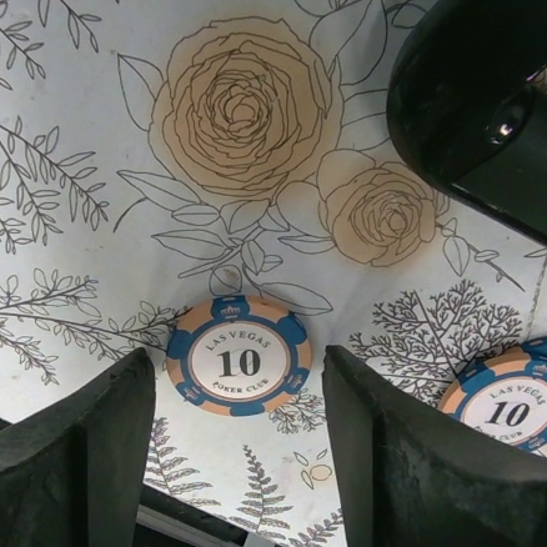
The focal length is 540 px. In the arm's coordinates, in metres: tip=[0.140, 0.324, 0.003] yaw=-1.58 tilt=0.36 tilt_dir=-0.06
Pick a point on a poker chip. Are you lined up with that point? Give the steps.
Poker chip: pixel (237, 351)
Where the gripper would land: (238, 358)
Error right in the image: about 0.000 m
Error up in the image: about 0.003 m
Image right, in the arm's axes = (cos(yaw), sin(yaw)) = (cos(-1.58), sin(-1.58)) = (-0.009, -1.000)
Image up, in the arm's axes = (-sin(yaw), cos(yaw)) = (1.000, -0.009)
Move = error right * image right + error up * image up = 0.000 * (-0.009, -1.000) + 0.003 * (1.000, -0.009) = (0.003, 0.000) m
Target = tip + move = (0.140, 0.324) + (0.003, 0.000) = (0.143, 0.324) m
Distance to move = sqrt(0.003^2 + 0.000^2) = 0.003 m
Lined up (within 0.02 m)? 0.003 < 0.02, so yes
